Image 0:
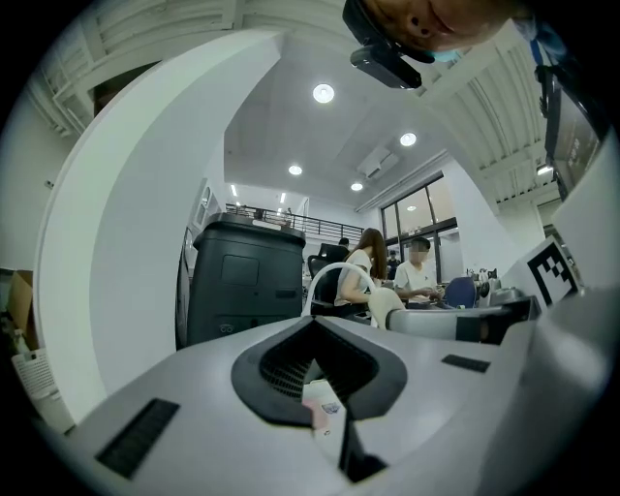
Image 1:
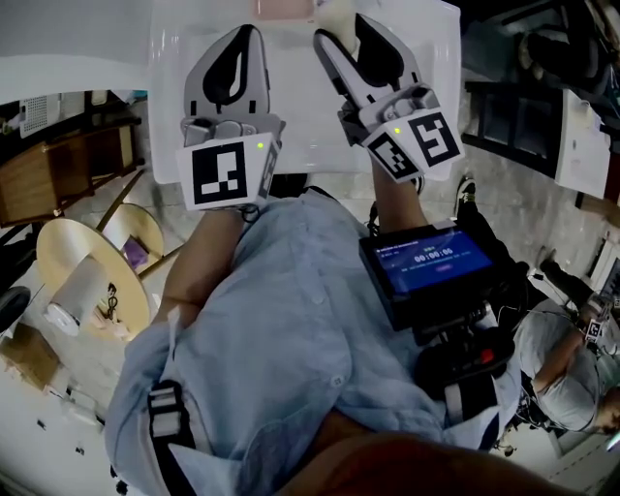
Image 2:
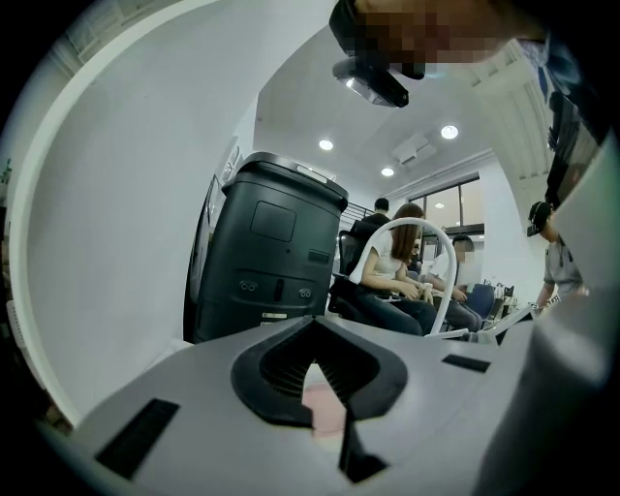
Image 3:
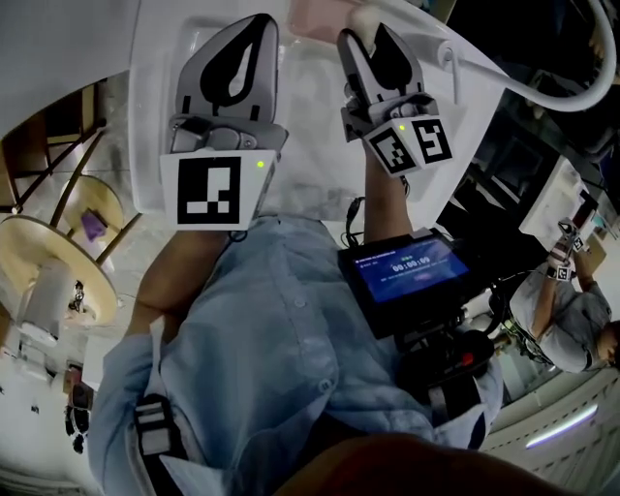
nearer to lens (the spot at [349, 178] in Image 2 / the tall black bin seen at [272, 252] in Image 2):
tall black bin seen at [272, 252] in Image 2
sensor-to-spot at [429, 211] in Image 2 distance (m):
4.06
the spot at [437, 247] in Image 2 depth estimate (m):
3.63
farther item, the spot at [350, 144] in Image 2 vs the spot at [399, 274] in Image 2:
spot at [350, 144] in Image 2
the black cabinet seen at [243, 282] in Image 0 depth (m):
0.55
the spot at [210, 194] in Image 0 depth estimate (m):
1.90
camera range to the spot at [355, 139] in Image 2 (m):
3.87
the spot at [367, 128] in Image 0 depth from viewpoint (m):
3.21
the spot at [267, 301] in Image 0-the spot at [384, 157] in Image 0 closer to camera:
spot at [267, 301] in Image 0
